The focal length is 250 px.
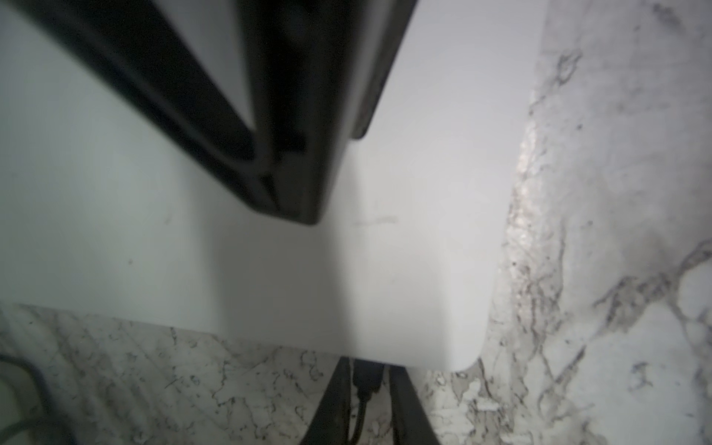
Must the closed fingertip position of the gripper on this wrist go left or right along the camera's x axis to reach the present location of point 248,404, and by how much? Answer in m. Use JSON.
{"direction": "left", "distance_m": 0.050}

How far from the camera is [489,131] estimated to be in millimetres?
62

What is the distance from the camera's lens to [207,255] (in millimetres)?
81

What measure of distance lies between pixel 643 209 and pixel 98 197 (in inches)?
6.63

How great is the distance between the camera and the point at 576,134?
6.9 cm

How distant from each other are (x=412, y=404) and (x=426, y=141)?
0.220 ft

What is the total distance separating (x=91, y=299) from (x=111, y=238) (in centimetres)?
2.5

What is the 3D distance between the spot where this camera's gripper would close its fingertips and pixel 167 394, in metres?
0.09

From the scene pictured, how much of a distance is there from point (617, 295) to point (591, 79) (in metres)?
0.06

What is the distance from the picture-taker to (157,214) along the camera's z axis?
3.18 inches

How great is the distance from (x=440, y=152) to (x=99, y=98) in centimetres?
10.1

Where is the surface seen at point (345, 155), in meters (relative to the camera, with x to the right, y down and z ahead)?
(-0.005, -0.018, 0.068)

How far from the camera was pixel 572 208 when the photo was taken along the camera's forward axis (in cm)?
7.3

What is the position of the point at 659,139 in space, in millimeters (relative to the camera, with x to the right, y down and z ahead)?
(79, -22, 67)

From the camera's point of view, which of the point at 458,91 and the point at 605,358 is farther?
the point at 605,358

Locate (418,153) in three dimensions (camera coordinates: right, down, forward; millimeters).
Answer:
(15, -19, 68)

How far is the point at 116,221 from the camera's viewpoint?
0.274 ft

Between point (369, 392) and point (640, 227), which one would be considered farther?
point (369, 392)

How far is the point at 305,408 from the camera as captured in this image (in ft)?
0.22

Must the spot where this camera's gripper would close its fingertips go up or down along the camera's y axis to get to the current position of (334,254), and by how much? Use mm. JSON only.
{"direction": "up", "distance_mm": 43}

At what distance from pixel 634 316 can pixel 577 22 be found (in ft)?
0.27

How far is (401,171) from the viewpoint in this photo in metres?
0.07

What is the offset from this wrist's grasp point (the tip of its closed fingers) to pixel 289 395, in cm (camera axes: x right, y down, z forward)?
(-3.1, 1.4, 0.6)

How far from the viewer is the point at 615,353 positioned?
8.2 centimetres
